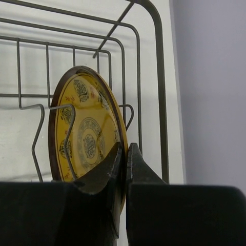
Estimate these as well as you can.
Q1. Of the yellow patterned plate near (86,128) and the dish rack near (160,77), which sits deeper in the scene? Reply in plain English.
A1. My answer is the dish rack.

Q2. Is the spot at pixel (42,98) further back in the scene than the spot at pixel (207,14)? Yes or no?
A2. No

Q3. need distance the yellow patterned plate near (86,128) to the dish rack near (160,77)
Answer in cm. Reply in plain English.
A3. About 19.0 cm, straight-line.

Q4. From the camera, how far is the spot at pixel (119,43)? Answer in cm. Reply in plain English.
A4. Looks like 26.9 cm.

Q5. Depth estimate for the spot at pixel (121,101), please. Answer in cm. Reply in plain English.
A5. Maybe 30.1 cm.

